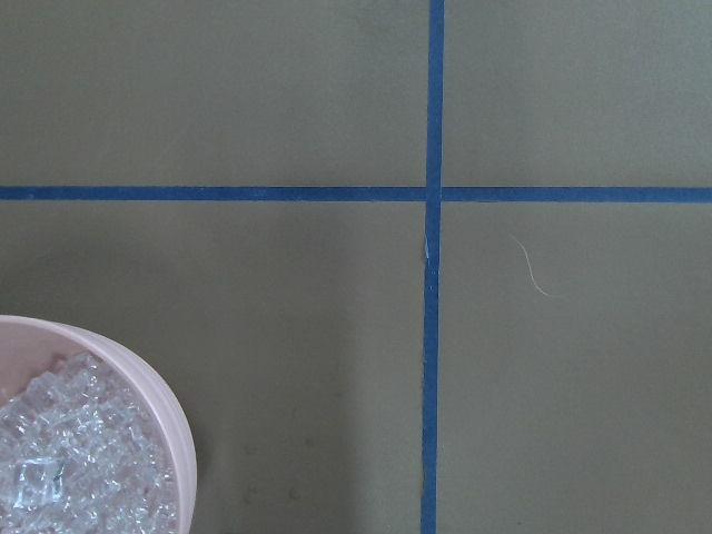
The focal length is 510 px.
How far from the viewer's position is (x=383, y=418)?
0.354 meters

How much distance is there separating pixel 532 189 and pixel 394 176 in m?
0.094

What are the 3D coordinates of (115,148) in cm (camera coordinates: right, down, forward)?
(-17.4, -8.4, 37.0)

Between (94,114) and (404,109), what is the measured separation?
0.224 metres

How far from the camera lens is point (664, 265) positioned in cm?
34.3

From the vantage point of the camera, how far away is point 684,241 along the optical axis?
34.3 cm

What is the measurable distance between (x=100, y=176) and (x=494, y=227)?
28.2 centimetres

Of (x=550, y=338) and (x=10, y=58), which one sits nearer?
(x=550, y=338)

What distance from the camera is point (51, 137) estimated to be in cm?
37.4

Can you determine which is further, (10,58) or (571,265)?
(10,58)

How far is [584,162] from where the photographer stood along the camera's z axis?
34.8cm

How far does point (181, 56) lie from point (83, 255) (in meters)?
0.159

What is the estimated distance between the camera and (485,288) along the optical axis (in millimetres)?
351

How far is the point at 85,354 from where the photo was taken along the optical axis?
343mm

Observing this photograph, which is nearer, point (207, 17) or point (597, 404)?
point (597, 404)

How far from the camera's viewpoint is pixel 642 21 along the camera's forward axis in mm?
347

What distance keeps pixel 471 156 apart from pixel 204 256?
0.653 feet

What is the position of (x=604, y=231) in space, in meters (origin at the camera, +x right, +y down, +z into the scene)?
(0.166, -0.022, 0.346)

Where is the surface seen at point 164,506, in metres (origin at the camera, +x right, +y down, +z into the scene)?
(-0.119, 0.148, 0.315)

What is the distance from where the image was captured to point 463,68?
1.162 feet

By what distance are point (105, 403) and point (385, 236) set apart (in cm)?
21.1
